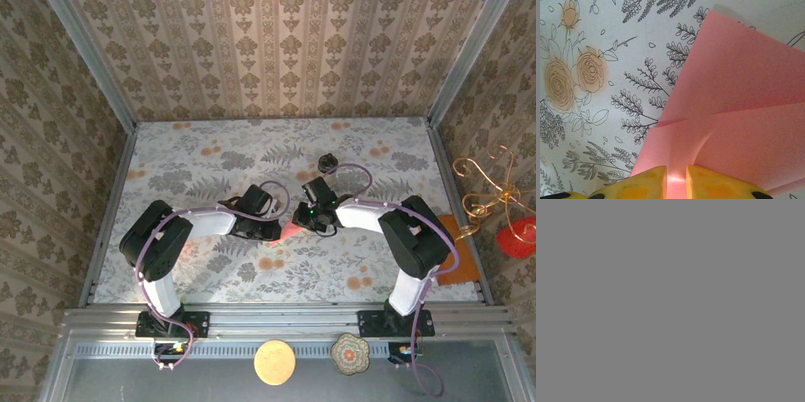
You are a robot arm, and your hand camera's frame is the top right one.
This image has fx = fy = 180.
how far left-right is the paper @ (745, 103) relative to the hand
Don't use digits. right by twenty-six millimetres
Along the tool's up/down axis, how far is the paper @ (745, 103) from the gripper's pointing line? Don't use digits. up by forty-four millimetres
